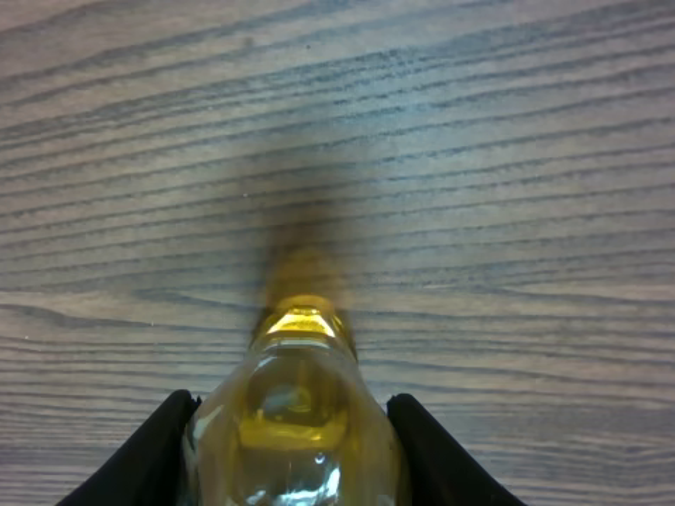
what is distance between point 142,217 and point 27,221
Measure in inches.
2 inches

Depth check: is point 137,467 in front of point 27,221 from the camera's point of view?
yes

What distance separates point 142,217 from the camera (inches)?
7 inches

Determine whether point 415,189 is located at a distance greater than 6 inches from the camera.
yes

How far apart are point 116,429 and point 78,248 in real space, point to point (inches)?
3 inches

Work out how far point 415,189 is from point 477,73. Measure in inches.
2 inches

Camera-to-point 477,73 range (inches)?
7 inches

